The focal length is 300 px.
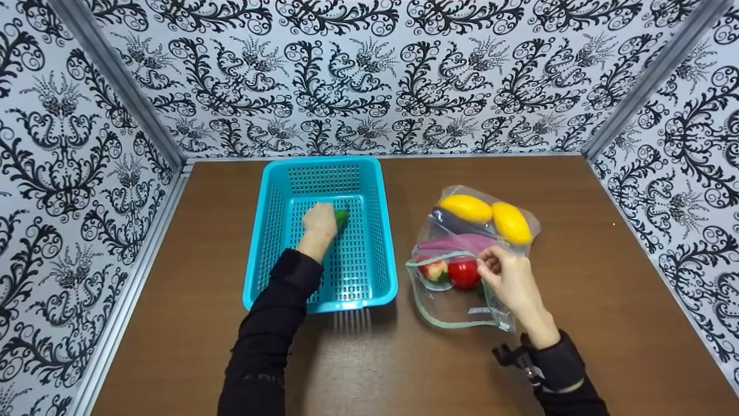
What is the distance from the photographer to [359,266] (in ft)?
2.138

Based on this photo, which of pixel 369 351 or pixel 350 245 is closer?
pixel 369 351

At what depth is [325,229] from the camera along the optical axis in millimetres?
516

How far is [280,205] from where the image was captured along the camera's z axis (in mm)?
706

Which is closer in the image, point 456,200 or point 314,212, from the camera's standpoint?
point 314,212

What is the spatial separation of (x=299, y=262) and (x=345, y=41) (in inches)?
17.42

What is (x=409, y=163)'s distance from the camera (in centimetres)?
90.7

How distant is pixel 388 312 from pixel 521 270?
0.900 ft

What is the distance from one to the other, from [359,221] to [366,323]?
232mm

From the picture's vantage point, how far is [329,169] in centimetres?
71.9

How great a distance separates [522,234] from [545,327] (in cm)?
29.0

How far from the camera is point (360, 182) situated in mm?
734

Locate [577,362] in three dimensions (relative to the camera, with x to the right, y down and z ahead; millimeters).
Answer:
(277, 206, 397)

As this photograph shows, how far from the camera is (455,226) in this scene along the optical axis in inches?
26.28

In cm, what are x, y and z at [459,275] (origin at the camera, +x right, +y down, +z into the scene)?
(18.5, 14.2, 60.9)

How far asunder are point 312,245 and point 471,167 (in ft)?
1.921

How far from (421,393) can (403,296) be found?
0.169m

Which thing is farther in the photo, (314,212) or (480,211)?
(480,211)

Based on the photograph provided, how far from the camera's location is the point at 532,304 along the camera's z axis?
0.413 meters

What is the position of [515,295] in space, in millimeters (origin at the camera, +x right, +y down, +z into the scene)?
(206, 125, 421)

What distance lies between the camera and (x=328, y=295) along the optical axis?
2.021ft
